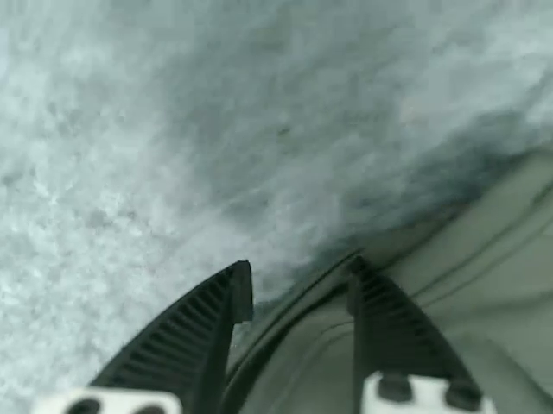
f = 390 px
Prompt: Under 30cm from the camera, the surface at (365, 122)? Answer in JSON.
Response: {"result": true}

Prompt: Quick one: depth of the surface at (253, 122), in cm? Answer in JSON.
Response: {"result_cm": 12.0}

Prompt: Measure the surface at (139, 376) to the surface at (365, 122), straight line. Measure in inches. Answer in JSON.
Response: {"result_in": 3.6}

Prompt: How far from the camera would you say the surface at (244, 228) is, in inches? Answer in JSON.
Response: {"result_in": 5.3}

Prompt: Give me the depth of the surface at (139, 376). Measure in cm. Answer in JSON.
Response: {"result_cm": 8.1}

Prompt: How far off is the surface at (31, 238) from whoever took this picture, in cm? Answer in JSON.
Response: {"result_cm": 13.5}

